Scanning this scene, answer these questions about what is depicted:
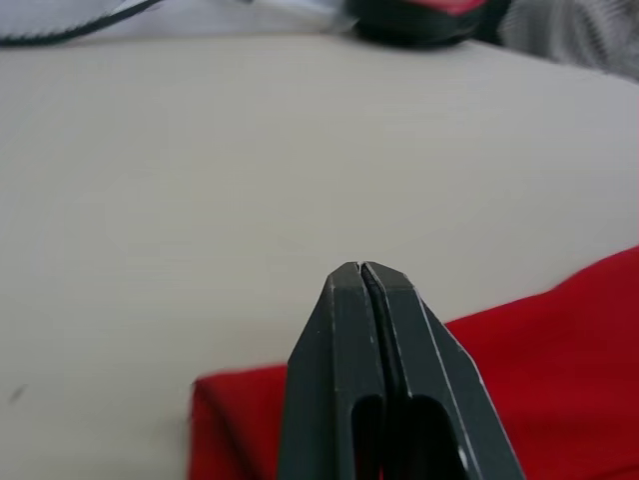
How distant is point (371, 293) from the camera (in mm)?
76

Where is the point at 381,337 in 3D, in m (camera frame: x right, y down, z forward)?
(0.011, 0.017, 0.067)

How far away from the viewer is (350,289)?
2.91 inches

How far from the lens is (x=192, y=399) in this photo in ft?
0.35

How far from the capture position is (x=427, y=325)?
0.07 metres

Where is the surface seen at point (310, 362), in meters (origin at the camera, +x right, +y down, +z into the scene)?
(-0.001, 0.020, 0.063)

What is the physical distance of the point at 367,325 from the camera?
0.07m

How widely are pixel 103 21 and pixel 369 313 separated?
19.61 inches

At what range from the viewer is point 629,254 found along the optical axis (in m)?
0.20

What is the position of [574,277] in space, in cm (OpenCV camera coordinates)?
(11.7, 1.8, 17.9)

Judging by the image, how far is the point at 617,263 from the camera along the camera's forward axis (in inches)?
7.37

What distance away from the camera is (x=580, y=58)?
79.5 centimetres

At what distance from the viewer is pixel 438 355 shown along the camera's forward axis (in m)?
0.06
